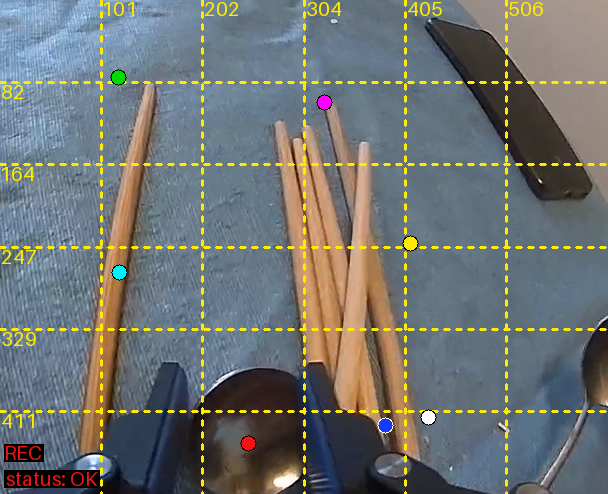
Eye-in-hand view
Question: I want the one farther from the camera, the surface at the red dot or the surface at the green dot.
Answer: the surface at the green dot

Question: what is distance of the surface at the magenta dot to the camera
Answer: It's 8.7 inches away.

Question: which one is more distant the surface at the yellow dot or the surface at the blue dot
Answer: My answer is the surface at the yellow dot.

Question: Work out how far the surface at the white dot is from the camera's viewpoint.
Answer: Around 6.2 inches.

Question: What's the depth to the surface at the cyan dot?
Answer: Close to 5.2 inches.

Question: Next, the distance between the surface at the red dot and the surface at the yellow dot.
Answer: About 4.4 inches.

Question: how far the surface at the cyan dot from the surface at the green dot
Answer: Best guess: 3.7 inches.

